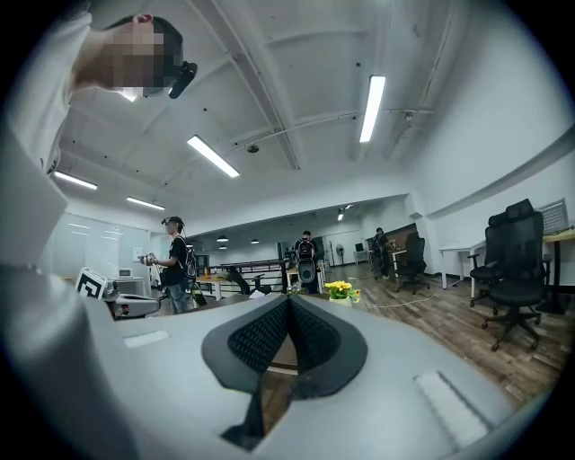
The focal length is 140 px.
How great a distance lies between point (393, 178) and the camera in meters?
2.740

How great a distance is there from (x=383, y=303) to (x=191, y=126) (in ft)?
15.917

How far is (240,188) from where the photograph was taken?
3904 millimetres

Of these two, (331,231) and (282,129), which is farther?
(331,231)

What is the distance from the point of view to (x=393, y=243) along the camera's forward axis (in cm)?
386.6

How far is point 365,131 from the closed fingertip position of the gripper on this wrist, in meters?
2.557

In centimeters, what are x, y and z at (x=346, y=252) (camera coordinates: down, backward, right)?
(98.6, -509.5, 222.7)

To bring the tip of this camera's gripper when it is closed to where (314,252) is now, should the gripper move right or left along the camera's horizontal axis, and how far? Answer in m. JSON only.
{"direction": "right", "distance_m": 0.464}

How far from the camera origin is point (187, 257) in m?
1.414

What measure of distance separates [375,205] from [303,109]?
4.617 metres

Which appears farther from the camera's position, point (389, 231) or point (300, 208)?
point (389, 231)

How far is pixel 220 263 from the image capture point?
199.44 inches

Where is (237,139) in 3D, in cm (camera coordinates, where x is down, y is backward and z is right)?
(-186.5, -248.1, -112.0)

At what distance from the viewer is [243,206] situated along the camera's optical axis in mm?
3808

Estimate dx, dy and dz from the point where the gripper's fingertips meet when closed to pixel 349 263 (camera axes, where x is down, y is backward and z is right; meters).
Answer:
(1.394, -4.899, 2.370)

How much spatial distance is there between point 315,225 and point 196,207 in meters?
4.660

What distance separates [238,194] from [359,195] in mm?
3364

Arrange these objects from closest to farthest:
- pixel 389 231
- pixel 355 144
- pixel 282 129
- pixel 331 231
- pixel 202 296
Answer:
1. pixel 202 296
2. pixel 282 129
3. pixel 355 144
4. pixel 389 231
5. pixel 331 231

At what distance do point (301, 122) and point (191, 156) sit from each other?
2.670 m

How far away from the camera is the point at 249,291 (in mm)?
2579

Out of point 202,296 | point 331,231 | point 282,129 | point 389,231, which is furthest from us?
point 331,231

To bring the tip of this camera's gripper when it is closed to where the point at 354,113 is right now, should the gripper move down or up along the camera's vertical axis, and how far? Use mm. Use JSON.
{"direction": "up", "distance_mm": 1934}

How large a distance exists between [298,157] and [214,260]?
5.078 metres

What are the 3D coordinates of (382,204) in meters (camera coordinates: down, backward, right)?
(-0.830, -4.333, 3.344)

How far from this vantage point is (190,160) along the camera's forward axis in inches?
108.02

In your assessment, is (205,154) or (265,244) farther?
(265,244)

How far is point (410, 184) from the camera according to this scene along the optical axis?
2610mm
